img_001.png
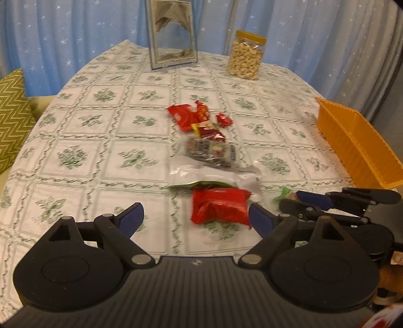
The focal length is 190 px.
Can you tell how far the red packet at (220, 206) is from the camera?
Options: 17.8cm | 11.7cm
17.8cm
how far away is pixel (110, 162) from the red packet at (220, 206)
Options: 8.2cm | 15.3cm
15.3cm
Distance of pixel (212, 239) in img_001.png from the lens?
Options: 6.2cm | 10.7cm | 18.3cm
18.3cm
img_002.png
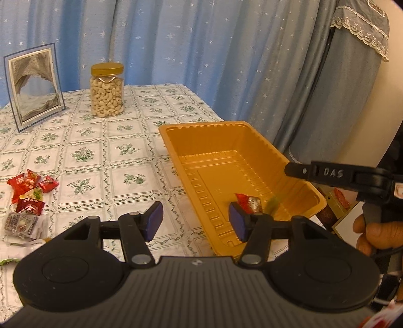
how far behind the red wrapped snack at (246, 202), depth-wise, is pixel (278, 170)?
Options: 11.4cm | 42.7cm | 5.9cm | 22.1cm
5.9cm
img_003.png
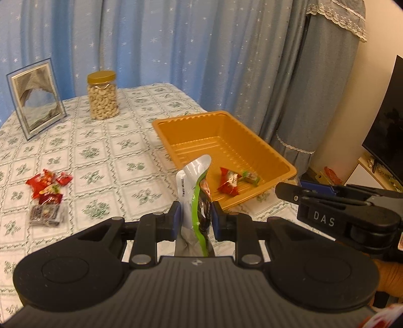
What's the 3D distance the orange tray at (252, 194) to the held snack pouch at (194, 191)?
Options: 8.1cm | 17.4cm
17.4cm
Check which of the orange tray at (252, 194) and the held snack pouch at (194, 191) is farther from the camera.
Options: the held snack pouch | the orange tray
the orange tray
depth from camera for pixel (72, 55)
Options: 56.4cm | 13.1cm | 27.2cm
56.4cm
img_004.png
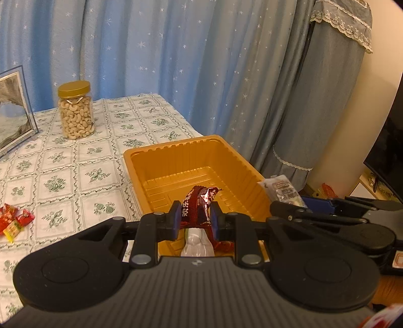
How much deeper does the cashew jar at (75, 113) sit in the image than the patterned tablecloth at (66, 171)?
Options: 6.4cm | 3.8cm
6.4cm
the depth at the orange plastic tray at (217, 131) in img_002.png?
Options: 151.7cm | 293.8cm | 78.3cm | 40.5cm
40.5cm
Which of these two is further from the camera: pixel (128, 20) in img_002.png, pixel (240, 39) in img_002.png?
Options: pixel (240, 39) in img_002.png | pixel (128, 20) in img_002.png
pixel (240, 39) in img_002.png
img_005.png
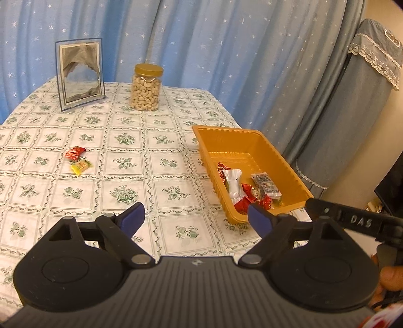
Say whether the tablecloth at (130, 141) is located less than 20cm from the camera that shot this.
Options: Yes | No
No
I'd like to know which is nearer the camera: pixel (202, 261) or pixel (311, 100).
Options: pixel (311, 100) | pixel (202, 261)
pixel (202, 261)
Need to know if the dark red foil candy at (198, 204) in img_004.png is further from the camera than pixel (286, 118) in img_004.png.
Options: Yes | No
No
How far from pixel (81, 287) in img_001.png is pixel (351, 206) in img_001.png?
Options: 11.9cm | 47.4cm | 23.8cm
23.8cm
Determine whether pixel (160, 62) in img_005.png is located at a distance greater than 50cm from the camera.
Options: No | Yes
Yes
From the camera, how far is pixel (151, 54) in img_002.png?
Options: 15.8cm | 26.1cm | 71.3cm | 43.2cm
71.3cm
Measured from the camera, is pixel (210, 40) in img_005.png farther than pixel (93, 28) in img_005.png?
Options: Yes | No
Yes
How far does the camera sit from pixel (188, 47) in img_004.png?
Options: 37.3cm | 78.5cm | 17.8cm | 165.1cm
78.5cm
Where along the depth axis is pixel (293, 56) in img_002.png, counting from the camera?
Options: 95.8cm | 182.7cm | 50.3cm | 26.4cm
95.8cm
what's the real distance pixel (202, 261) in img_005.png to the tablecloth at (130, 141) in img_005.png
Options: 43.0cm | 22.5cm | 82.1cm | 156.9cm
43.0cm
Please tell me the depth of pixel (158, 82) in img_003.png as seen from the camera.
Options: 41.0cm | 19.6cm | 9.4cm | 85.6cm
85.6cm
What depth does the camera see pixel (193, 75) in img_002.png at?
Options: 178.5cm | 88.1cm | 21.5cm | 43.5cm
88.1cm
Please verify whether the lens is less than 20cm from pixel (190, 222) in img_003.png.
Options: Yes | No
Yes
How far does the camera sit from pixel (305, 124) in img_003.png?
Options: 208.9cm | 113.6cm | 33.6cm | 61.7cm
113.6cm
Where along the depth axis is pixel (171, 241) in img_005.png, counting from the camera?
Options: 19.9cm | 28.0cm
28.0cm
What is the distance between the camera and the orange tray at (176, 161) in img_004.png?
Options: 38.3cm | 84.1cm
38.3cm
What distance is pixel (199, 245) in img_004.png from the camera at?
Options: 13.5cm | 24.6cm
24.6cm
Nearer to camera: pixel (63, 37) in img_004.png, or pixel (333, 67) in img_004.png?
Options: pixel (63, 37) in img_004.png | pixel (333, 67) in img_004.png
pixel (63, 37) in img_004.png
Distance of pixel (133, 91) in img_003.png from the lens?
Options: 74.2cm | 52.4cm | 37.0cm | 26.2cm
74.2cm
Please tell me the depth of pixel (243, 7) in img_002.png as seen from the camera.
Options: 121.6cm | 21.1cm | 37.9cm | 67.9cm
67.9cm
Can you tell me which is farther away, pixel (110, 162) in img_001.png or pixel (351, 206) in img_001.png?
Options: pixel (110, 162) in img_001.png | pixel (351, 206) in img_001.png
pixel (110, 162) in img_001.png
